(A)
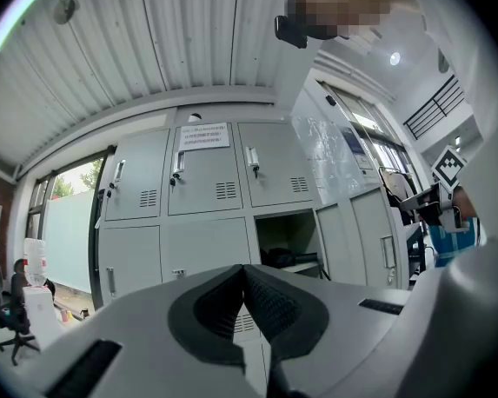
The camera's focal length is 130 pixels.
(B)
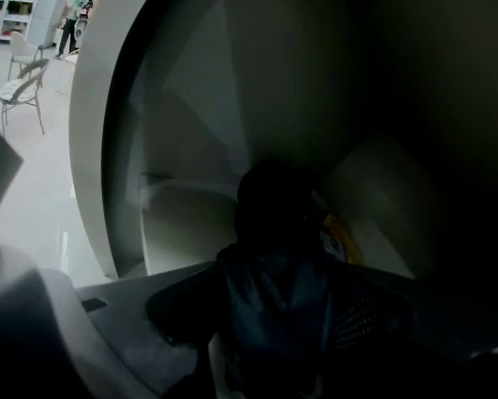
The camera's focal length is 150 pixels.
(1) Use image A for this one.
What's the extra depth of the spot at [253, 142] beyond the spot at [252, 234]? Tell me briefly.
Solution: 5.0 in farther.
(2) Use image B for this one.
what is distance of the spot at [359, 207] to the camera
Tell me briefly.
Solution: Maybe 10.2 in.
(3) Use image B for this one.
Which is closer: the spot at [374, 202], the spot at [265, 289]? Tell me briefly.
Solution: the spot at [265, 289]
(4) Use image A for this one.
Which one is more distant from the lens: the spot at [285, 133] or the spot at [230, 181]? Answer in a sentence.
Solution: The spot at [285, 133] is the farther one.
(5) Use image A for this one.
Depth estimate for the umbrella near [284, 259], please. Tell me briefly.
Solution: Around 18.9 in.
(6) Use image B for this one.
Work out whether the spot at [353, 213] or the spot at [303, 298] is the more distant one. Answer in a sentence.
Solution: That would be the spot at [353, 213].
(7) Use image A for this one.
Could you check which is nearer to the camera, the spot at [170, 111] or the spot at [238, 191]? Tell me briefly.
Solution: The spot at [238, 191], by the look of it.
